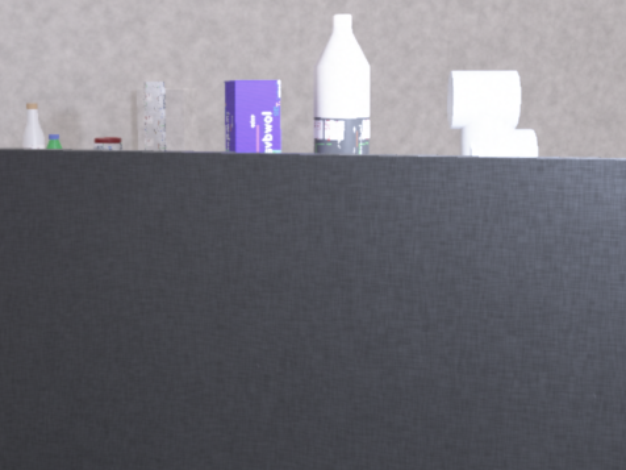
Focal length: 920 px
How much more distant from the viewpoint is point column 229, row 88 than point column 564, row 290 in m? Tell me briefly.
Roughly 0.54 m.
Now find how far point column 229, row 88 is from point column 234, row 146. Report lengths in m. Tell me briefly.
Somewhere around 0.09 m.
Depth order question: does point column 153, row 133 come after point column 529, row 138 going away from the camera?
yep
